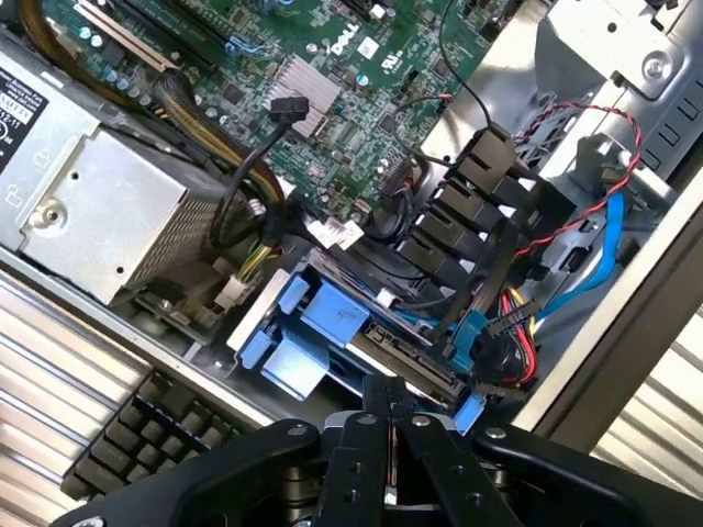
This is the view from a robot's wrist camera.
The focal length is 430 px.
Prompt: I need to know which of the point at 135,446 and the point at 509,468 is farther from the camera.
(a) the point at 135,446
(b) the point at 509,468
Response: a

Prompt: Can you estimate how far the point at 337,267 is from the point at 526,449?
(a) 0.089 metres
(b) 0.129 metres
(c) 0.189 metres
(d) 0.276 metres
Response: c

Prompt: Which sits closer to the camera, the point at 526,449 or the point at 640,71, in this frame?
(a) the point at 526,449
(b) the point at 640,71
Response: a

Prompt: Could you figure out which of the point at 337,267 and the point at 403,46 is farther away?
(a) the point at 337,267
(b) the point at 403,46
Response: b

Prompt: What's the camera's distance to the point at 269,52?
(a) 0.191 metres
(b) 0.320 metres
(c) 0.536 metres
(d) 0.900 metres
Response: b

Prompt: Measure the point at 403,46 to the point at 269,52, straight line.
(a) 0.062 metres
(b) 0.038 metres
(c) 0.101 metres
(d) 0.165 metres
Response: c

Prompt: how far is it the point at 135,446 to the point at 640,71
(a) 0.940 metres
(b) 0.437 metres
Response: b

